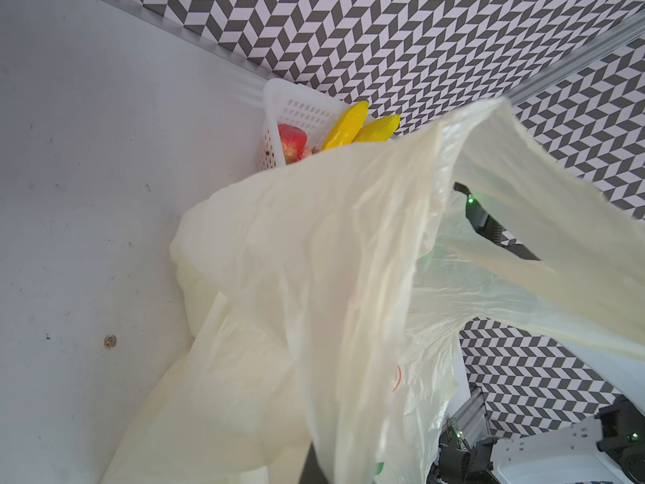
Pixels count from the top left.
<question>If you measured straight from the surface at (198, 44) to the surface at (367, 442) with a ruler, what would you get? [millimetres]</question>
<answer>545 millimetres.</answer>
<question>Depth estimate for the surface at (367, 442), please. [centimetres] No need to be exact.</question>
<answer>7 centimetres.</answer>
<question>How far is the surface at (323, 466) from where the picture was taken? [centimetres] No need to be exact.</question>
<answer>6 centimetres.</answer>
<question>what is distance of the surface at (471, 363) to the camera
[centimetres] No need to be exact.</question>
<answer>79 centimetres.</answer>
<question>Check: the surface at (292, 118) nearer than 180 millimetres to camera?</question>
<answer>Nope.</answer>
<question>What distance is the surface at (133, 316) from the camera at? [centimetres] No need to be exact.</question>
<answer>29 centimetres.</answer>
